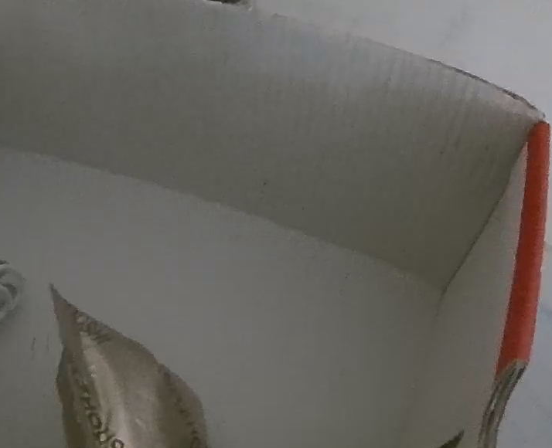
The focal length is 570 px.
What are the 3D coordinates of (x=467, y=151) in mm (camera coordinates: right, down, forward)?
(68, -27, 195)

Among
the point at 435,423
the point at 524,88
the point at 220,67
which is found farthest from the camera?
the point at 524,88

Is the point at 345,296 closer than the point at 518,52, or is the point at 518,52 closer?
the point at 345,296

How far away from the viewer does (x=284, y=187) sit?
0.244 metres

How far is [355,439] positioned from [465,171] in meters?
0.108

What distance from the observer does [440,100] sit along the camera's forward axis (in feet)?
0.608

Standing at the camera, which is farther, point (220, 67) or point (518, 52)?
point (518, 52)

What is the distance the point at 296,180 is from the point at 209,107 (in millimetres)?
46

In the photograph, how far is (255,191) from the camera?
0.252 meters

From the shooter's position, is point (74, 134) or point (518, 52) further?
point (518, 52)

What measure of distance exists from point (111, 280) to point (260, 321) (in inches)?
2.60

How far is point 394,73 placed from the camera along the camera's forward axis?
0.607 ft

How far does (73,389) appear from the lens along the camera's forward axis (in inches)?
4.75

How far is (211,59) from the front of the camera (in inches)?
8.09

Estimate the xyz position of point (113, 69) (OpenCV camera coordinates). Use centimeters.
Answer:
(-6.3, -6.4, 22.2)

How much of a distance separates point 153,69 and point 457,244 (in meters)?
0.138

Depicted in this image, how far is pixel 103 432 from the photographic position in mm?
111

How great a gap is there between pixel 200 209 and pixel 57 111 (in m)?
0.080

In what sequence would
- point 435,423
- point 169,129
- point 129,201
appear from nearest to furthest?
point 435,423 → point 169,129 → point 129,201

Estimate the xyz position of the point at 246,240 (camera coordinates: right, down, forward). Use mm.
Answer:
(-13, 7, 256)

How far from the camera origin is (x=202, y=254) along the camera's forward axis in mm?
250

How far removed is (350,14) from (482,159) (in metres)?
0.225

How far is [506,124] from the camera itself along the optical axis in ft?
0.592
